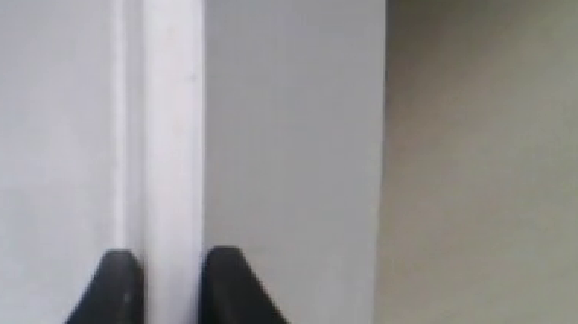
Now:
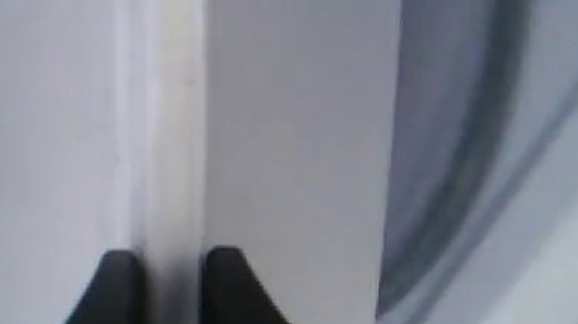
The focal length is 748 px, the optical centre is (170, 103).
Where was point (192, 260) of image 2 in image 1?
moved
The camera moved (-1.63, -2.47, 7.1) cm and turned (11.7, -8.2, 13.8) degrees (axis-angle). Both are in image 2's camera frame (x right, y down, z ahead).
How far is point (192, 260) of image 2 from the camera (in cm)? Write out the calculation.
In image 1: it moved, so can't triangulate
Depth ≈ 11.5 cm
